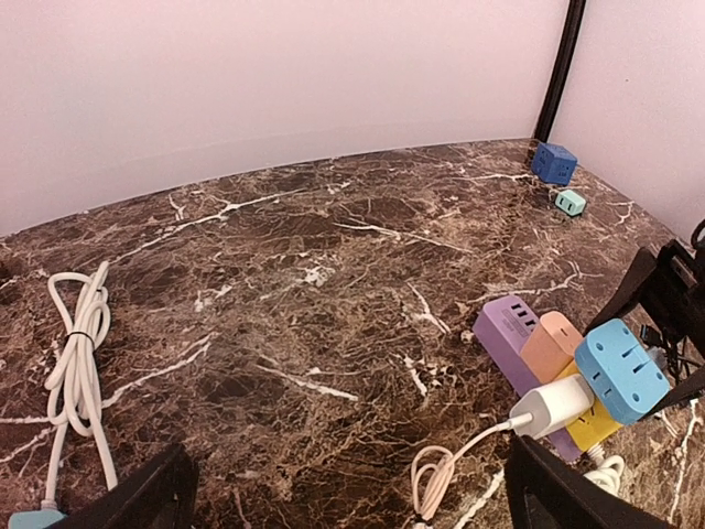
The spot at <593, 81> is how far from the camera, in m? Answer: Somewhere near 0.692 m.
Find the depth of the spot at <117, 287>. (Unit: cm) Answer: I'd say 34.1 cm.
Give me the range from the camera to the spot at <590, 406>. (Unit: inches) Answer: Estimated at 7.8 in.
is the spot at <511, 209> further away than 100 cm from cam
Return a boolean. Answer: false
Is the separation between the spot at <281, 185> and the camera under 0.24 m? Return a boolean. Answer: false
